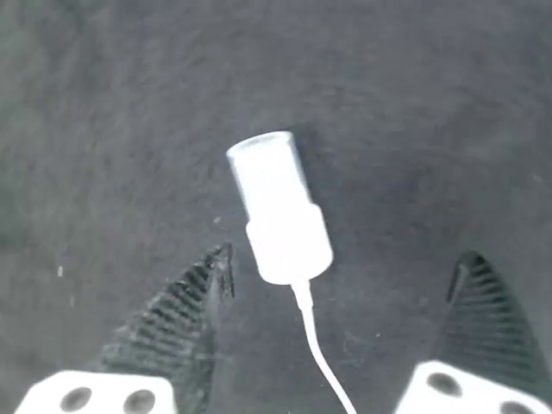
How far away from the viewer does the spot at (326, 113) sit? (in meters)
0.120 m from the camera.
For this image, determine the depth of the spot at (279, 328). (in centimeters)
Approximately 15.3 cm.
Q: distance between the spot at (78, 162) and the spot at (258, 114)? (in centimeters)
I'd say 6.0 cm.
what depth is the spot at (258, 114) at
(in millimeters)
It's about 120 mm away.
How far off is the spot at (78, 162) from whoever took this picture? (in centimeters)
Around 12.6 cm.
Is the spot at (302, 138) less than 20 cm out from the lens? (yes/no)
Yes.
